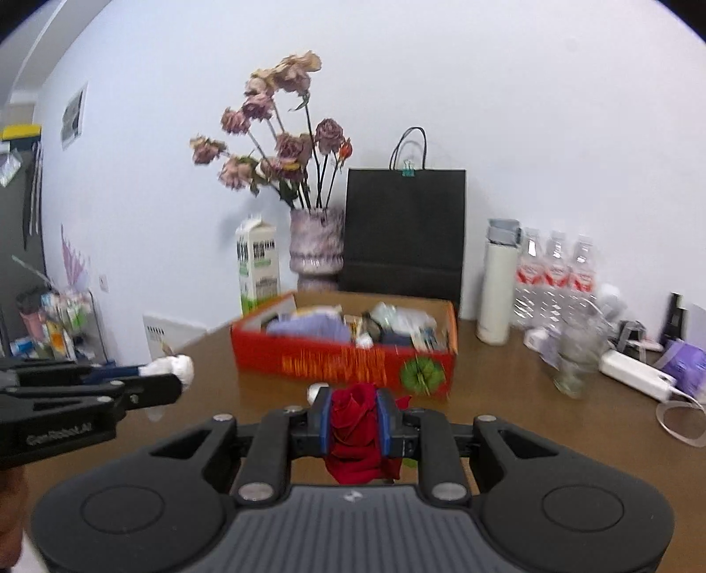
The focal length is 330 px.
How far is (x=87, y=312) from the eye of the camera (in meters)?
1.33

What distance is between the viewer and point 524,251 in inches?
24.72

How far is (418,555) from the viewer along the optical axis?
0.131 feet

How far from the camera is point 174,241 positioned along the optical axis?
3.365ft

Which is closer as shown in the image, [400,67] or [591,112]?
[591,112]

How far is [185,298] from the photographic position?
3.569 feet

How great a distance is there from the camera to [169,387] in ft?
0.54

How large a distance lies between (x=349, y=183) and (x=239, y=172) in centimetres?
23.2

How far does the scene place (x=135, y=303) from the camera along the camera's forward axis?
1234 mm

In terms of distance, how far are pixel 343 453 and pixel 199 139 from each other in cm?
76.8

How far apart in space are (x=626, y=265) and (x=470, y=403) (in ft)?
1.80

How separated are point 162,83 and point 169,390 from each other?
1.31 meters

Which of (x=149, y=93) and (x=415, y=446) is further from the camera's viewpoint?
(x=149, y=93)

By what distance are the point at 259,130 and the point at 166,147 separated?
0.45 m

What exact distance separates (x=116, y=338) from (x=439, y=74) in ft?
5.87

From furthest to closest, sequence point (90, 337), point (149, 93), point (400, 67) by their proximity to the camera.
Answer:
point (90, 337), point (149, 93), point (400, 67)

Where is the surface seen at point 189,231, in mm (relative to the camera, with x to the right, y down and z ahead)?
(-555, -292, 986)

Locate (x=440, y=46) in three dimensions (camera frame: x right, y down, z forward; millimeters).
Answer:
(200, -633, 551)

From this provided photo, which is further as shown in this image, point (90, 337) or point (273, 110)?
point (90, 337)

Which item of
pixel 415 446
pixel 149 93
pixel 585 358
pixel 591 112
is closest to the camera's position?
pixel 415 446

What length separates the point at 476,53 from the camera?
20.80 inches

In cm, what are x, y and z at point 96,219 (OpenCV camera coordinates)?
(-127.3, -48.5, 119.7)

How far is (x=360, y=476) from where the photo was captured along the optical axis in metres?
0.12
